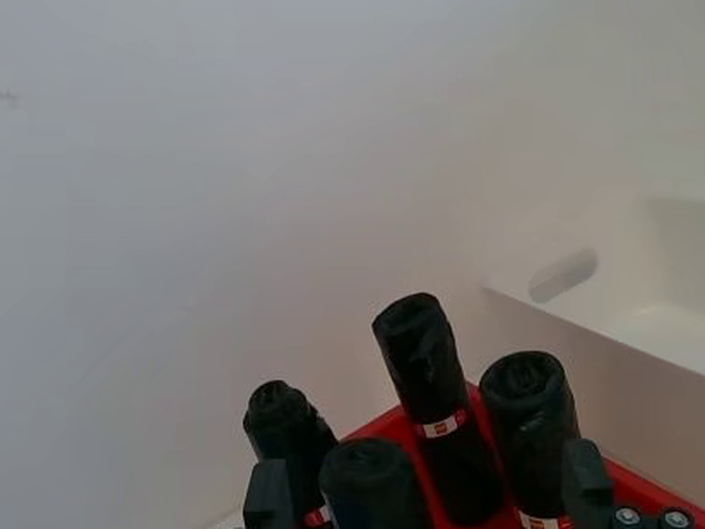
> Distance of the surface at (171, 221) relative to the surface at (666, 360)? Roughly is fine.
33 centimetres
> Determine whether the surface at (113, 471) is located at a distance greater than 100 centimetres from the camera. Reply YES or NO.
NO
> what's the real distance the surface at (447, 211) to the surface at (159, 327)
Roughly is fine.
25 centimetres
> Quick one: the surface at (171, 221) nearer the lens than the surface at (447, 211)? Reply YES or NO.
YES
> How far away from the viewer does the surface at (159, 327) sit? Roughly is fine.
49 centimetres
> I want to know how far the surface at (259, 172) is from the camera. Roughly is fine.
50 centimetres
